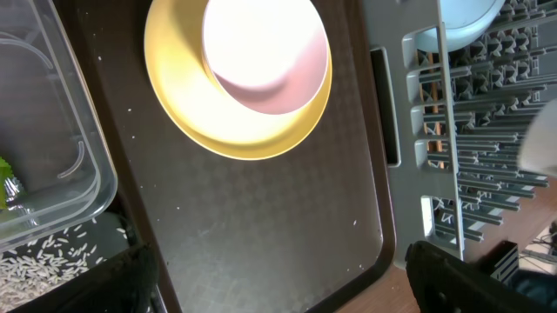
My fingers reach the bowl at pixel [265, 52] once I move 1.6 cm to the left, 4.1 cm up and 23.3 cm forward.
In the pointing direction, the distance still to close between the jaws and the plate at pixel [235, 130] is 19.0 cm.
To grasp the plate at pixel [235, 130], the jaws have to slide left.
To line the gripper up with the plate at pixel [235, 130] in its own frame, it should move 4.4 cm to the left and 2.7 cm down.
